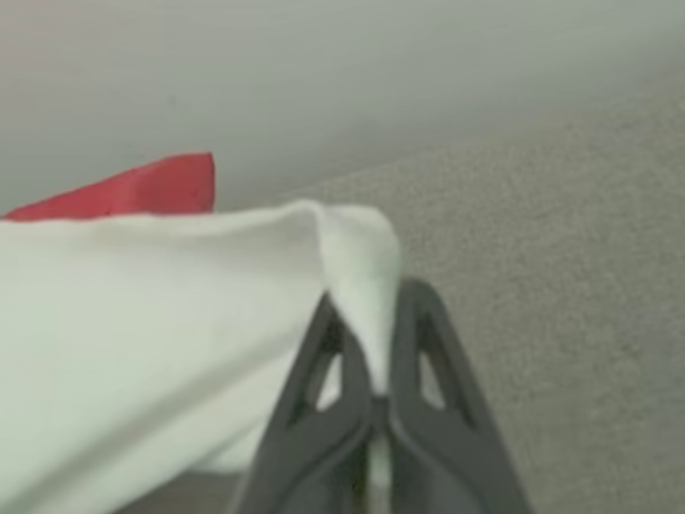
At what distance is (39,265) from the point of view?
0.156 m

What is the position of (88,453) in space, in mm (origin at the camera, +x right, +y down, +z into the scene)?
(-45, 35, 147)

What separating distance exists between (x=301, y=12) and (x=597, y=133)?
19.0 centimetres

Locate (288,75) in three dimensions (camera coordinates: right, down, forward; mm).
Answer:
(-29, -98, 440)

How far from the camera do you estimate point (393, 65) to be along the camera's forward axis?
440mm

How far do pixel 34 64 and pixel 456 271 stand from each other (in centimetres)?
27.5

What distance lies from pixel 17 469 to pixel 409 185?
0.180 m

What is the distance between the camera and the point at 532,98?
0.464 metres

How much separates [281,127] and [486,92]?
11.8 cm

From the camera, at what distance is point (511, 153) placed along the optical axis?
0.290m

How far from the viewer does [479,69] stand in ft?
1.464

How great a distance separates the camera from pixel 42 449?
14.7 cm

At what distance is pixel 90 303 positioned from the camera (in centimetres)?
15.1

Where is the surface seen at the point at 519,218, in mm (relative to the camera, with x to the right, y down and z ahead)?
(58, -13, 265)

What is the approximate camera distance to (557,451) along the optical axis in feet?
0.672

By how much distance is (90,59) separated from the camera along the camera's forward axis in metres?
0.423
